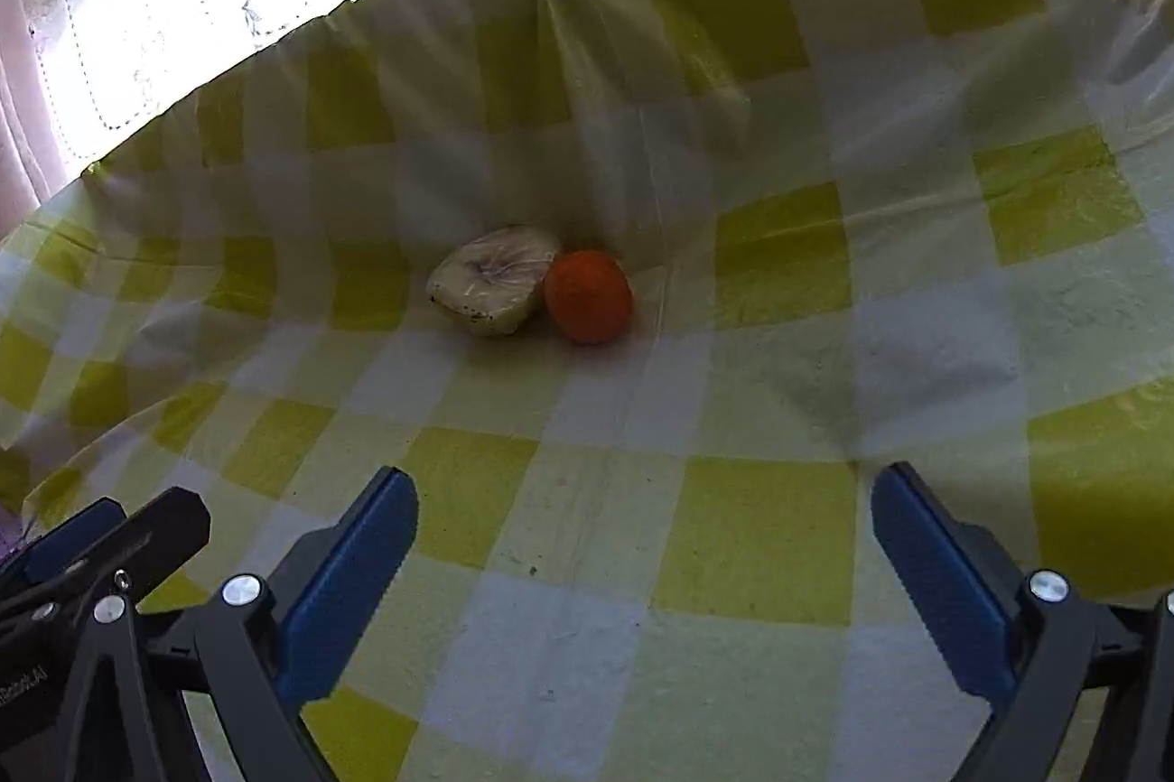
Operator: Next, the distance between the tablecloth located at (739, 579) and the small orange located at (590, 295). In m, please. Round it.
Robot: 0.12
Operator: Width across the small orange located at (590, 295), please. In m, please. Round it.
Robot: 0.04
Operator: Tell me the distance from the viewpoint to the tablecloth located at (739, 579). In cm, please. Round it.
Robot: 15
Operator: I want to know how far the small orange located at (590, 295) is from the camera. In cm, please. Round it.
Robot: 22
